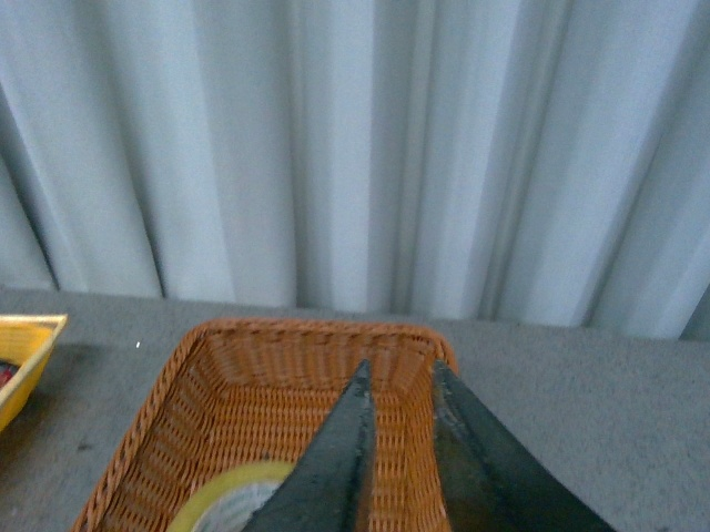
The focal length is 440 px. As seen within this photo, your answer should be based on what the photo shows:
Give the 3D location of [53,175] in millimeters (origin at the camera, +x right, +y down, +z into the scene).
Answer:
(-319, -101, 462)

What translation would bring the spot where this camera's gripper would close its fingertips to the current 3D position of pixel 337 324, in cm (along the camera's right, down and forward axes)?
(-2.5, 2.7, 31.4)

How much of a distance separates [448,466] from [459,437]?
0.034ft

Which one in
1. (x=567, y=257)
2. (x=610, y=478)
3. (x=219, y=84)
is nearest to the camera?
(x=610, y=478)

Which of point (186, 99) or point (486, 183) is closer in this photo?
point (186, 99)

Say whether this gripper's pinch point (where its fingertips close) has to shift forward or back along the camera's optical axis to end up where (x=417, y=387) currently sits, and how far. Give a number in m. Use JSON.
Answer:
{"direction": "forward", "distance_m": 0.298}

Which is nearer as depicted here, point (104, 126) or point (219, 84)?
point (219, 84)

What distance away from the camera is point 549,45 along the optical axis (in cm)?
41.5

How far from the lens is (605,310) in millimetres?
556

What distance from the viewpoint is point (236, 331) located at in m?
0.42

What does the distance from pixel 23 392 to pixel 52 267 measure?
0.784 ft

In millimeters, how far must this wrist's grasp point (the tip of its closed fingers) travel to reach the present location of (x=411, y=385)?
322

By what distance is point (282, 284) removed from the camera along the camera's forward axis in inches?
21.34

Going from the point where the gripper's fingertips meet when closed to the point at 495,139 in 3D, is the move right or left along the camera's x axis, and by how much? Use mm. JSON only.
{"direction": "right", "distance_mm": 127}

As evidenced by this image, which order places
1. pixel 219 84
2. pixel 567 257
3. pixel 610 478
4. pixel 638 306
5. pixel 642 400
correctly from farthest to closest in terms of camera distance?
pixel 638 306 → pixel 567 257 → pixel 642 400 → pixel 219 84 → pixel 610 478

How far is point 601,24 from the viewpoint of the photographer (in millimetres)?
383

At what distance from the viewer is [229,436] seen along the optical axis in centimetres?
37.6

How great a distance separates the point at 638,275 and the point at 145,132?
0.58 m

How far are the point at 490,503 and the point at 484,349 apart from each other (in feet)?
1.49

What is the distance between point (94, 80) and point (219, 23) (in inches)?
5.77

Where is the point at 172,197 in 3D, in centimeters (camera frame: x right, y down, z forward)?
(-20.8, -8.4, 49.9)

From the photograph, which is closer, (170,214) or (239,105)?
(239,105)

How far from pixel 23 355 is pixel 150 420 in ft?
0.65

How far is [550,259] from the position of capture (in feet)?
1.66

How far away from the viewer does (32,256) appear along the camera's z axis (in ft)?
1.80

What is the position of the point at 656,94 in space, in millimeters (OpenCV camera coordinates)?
(262, -154, 381)

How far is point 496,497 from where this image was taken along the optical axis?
64mm
